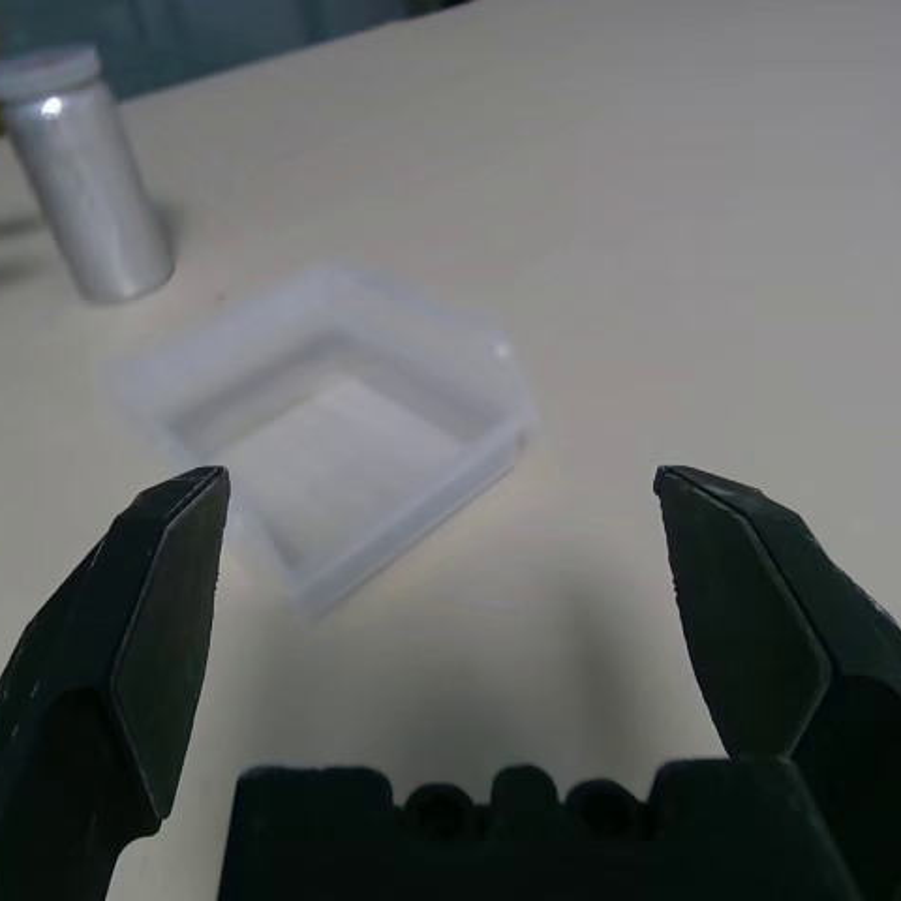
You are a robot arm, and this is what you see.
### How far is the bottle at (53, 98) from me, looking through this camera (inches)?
Approximately 12.9 in.

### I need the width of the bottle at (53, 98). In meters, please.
Maybe 0.049 m.

